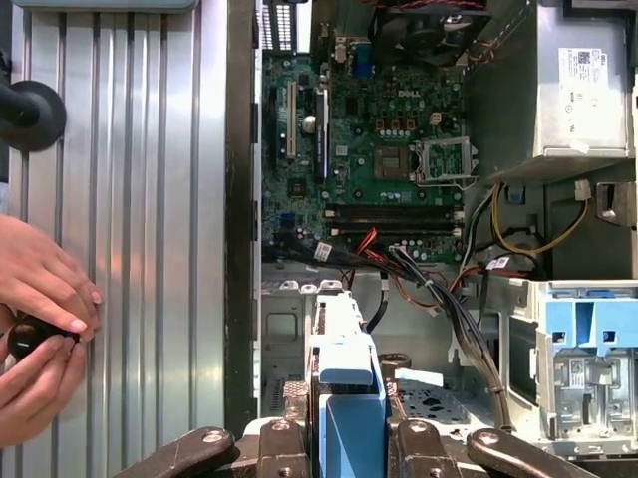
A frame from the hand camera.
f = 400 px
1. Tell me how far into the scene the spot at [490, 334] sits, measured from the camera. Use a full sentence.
The z-distance from the camera to the spot at [490, 334] is 428 mm.
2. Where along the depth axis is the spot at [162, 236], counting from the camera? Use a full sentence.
The spot at [162, 236] lies at roughly 468 mm from the camera.
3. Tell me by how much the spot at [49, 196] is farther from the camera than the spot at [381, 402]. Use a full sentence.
The front-to-back separation from the spot at [381, 402] back to the spot at [49, 196] is 343 mm.
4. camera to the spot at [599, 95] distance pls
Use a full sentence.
The camera is separated from the spot at [599, 95] by 338 mm.
